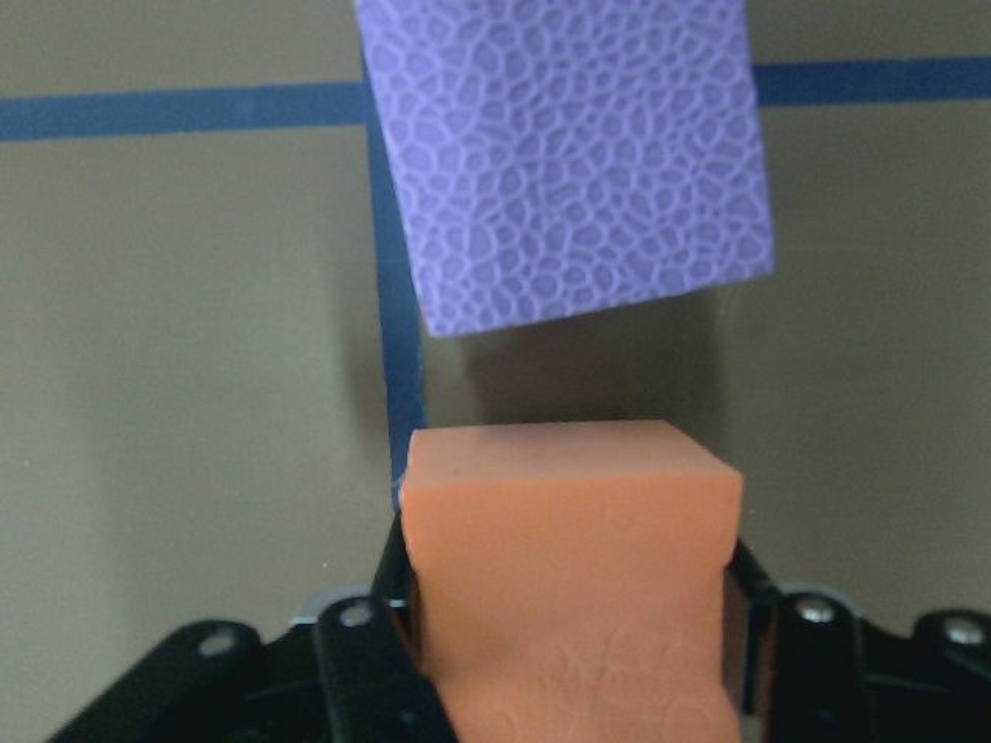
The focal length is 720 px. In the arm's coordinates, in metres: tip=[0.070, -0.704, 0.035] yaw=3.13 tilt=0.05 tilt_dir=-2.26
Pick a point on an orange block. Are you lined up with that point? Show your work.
Orange block: pixel (573, 527)
Where the gripper would land: (560, 545)
Offset right in the picture ≈ 0.001 m
Offset up in the picture ≈ 0.016 m
Picture right, in the arm's axes = (cos(yaw), sin(yaw)) = (cos(3.13), sin(3.13)) = (-1.000, 0.012)
Picture up, in the arm's axes = (-sin(yaw), cos(yaw)) = (-0.012, -1.000)
Move = offset right × picture right + offset up × picture up = 0.001 × (-1.000, 0.012) + 0.016 × (-0.012, -1.000) = (-0.001, -0.016) m
New position = tip + move = (0.070, -0.704) + (-0.001, -0.016) = (0.069, -0.720) m
Length of the move = √((-0.001)² + (-0.016)²) = 0.016 m
Lined up (within 0.02 m)? 0.016 < 0.02, so yes
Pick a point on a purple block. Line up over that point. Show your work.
Purple block: pixel (567, 154)
Where the gripper would land: (560, 545)
Offset right in the picture ≈ -0.001 m
Offset up in the picture ≈ 0.079 m
Picture right, in the arm's axes = (cos(yaw), sin(yaw)) = (cos(3.13), sin(3.13)) = (-1.000, 0.012)
Picture up, in the arm's axes = (-sin(yaw), cos(yaw)) = (-0.012, -1.000)
Move = offset right × picture right + offset up × picture up = -0.001 × (-1.000, 0.012) + 0.079 × (-0.012, -1.000) = (0.000, -0.079) m
New position = tip + move = (0.070, -0.704) + (0.000, -0.079) = (0.070, -0.783) m
Length of the move = √(0.000² + (-0.079)²) = 0.079 m
Lined up before the move (within 0.02 m)? 0.079 ≥ 0.02, so no
